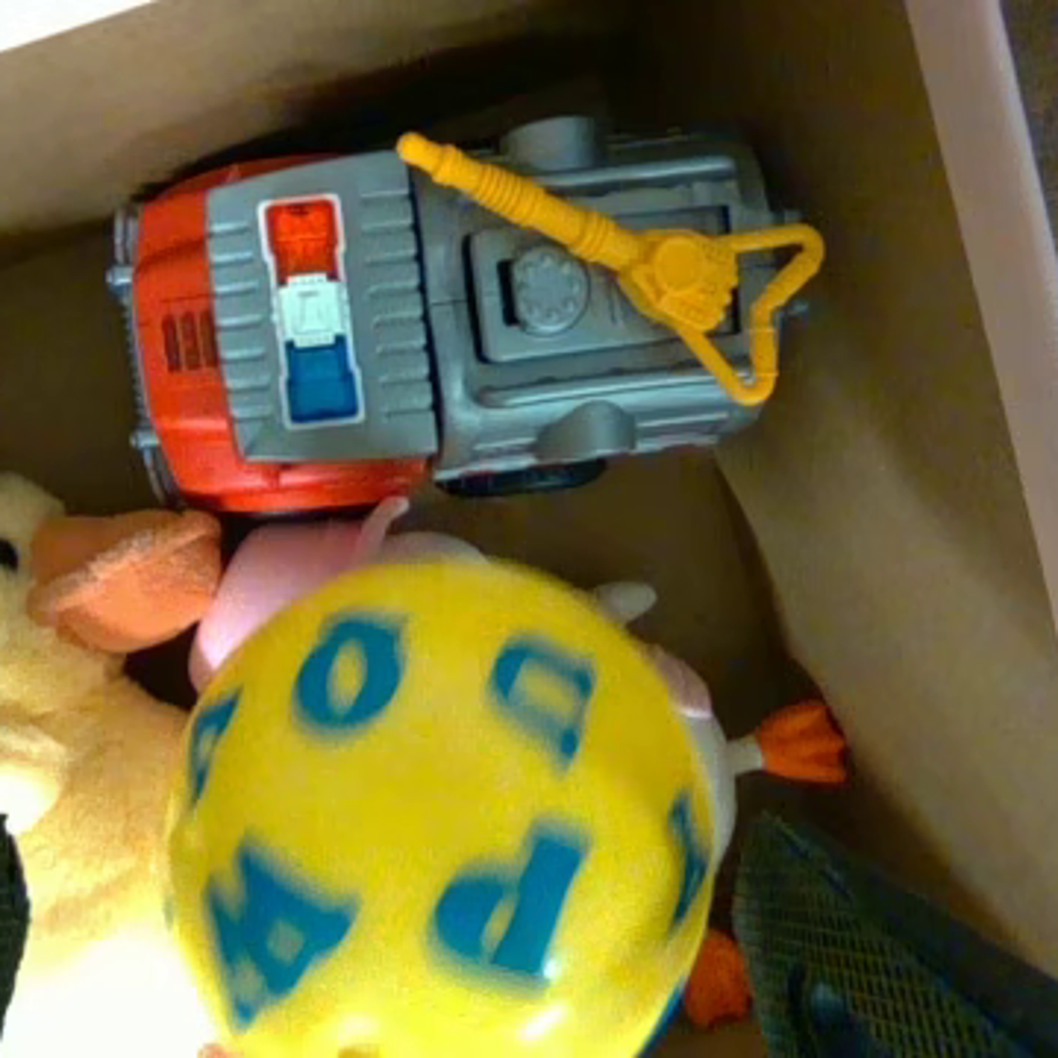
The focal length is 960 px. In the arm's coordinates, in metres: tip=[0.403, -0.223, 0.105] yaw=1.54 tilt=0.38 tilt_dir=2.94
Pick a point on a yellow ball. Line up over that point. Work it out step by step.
Yellow ball: pixel (439, 809)
Going straight down, the gripper lands at: (377, 858)
Error right in the image ~ 0.007 m
Error up in the image ~ 0.004 m
Image right, in the arm's axes = (cos(yaw), sin(yaw)) = (cos(1.54), sin(1.54)) = (0.031, 1.000)
Image up, in the arm's axes = (-sin(yaw), cos(yaw)) = (-1.000, 0.031)
Move = error right * image right + error up * image up = 0.007 * (0.031, 1.000) + 0.004 * (-1.000, 0.031) = (-0.004, 0.007) m
Target = tip + move = (0.403, -0.223) + (-0.004, 0.007) = (0.399, -0.216) m
Distance to move = sqrt((-0.004)**2 + 0.007**2) = 0.008 m
Lined up to begin with (within 0.02 m)? 0.008 < 0.02, so yes
